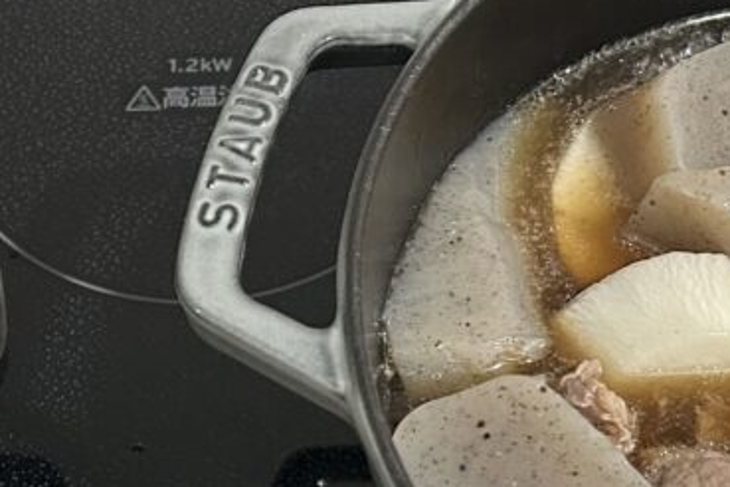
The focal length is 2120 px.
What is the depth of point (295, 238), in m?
0.523
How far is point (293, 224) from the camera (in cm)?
52.5
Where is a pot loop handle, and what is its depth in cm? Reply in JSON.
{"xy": [244, 173], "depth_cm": 43.3}
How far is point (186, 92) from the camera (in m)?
0.552
